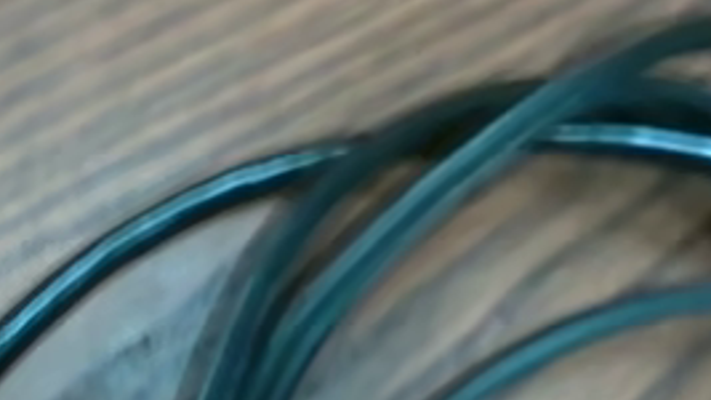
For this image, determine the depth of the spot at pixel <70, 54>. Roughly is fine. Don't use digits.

one hundred nineteen millimetres

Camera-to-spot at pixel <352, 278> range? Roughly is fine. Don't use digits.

one hundred ten millimetres

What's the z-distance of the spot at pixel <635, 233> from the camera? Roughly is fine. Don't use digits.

one hundred twenty-five millimetres

